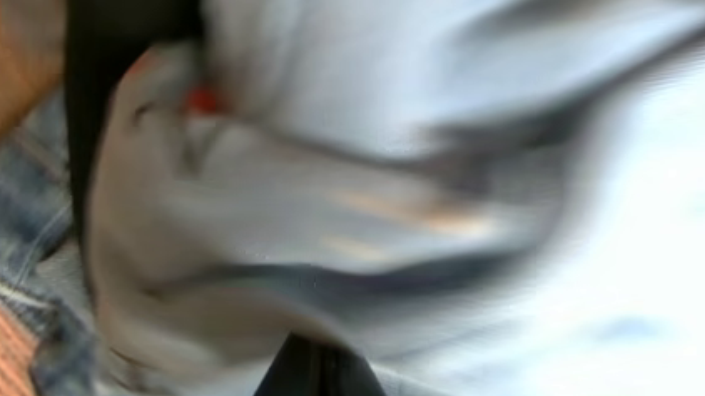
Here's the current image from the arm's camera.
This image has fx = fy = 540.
In this image, the depth of point 264,386 is roughly 3 inches.
Point 22,351 and point 343,323 differ in depth, and the closer of them is point 343,323.
A string stretched from point 47,256 to point 10,182 would measure 1 inch.
In this image, the depth of point 47,256 is roughly 6 inches.
From the lens, point 321,376 is about 3 inches away.
Relative to the camera, point 24,189 sits at a depth of 6 inches.
distance from point 321,376 to point 24,189 is roughly 4 inches
Straight-line distance, point 22,351 to point 343,323: 5 inches.
